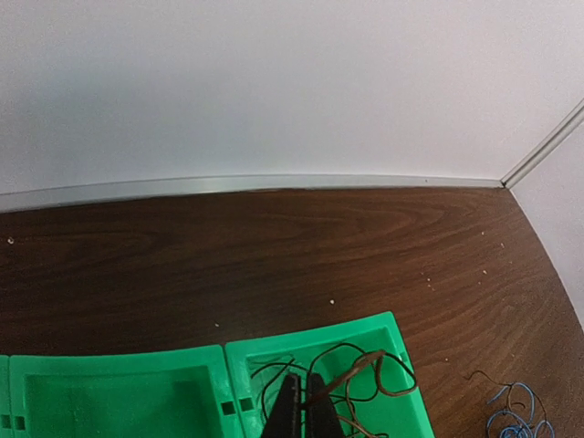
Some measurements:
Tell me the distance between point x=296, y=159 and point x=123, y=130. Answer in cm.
roughly 19.9 centimeters
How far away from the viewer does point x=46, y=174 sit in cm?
roughly 23.0 centimeters
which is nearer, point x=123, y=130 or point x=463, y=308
point x=123, y=130
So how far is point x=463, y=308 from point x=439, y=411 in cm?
roughly 14.2 centimeters
